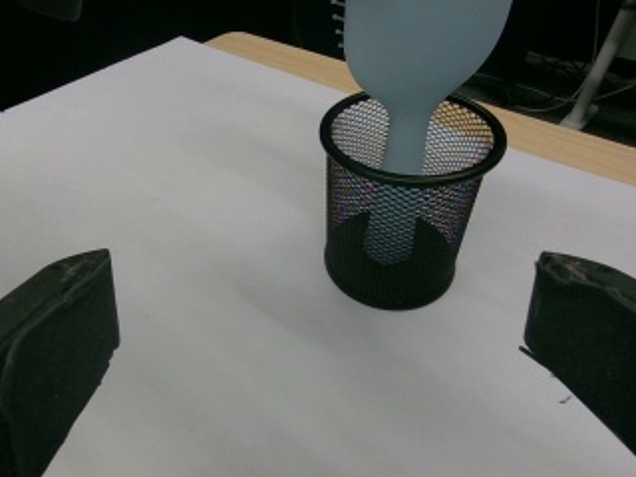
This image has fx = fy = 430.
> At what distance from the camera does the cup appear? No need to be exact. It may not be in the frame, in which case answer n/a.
Roughly 227 mm from the viewpoint.
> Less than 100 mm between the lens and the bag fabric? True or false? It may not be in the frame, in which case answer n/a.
n/a
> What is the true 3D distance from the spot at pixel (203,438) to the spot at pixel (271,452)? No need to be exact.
I get 34 mm.
